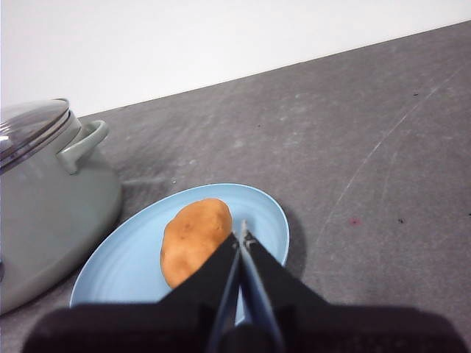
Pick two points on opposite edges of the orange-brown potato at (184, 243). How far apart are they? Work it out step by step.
Actual size ~ 7.7 cm
Endpoints: (162, 268), (223, 203)
Size in the image = sqrt((223 - 162)**2 + (268 - 203)**2) = 89 px
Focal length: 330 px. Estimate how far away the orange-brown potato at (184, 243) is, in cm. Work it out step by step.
Distance = focal length * actual size / size in the image = 330 * 7.7 / 89 = 28.6 cm
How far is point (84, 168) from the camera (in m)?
0.34
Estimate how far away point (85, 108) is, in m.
0.94
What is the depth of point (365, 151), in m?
0.38
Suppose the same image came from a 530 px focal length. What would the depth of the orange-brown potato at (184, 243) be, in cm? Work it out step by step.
Distance = focal length * actual size / size in the image = 530 * 7.7 / 89 = 45.9 cm
